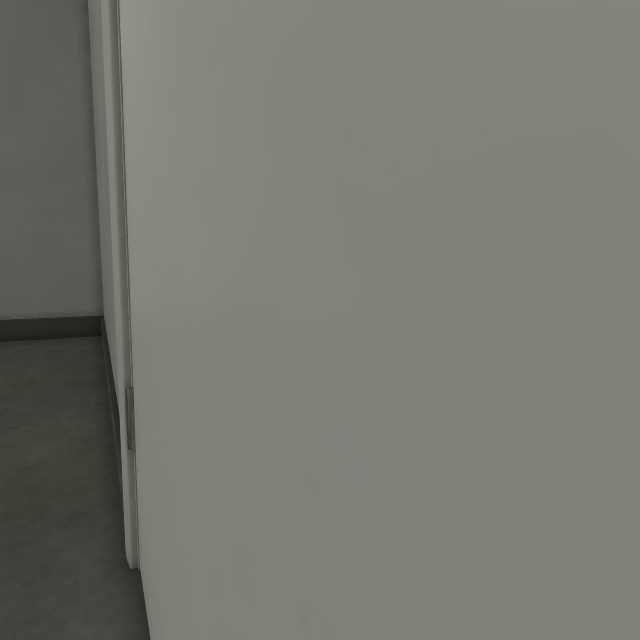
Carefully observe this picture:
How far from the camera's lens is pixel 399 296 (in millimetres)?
75

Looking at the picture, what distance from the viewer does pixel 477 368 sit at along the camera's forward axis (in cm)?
6.0

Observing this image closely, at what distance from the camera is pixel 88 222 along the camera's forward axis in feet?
5.560

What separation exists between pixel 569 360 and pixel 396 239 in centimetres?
3.4

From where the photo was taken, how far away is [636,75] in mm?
41

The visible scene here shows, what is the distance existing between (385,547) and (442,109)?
0.073m

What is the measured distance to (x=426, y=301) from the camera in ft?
0.226

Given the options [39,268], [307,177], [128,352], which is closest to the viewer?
[307,177]

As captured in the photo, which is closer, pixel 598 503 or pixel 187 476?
pixel 598 503

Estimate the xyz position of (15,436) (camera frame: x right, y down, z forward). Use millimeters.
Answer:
(-688, 263, 1034)

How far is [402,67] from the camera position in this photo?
71 millimetres

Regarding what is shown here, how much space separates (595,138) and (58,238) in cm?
191.3

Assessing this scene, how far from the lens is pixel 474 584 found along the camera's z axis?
6.3 centimetres

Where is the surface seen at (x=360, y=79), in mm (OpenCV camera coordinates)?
(7, -43, 82)

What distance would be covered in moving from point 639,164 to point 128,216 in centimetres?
57.4

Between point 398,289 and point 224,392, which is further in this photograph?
point 224,392

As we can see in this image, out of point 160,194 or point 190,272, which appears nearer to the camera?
point 190,272

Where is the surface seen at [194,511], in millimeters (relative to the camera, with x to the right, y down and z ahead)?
(-69, 106, 252)

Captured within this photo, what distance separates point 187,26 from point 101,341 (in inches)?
67.79

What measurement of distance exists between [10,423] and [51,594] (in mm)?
595

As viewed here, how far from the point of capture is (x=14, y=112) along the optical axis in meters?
1.521

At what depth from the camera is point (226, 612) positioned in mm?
196

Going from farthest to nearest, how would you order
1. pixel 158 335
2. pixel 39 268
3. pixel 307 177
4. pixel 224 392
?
pixel 39 268 → pixel 158 335 → pixel 224 392 → pixel 307 177
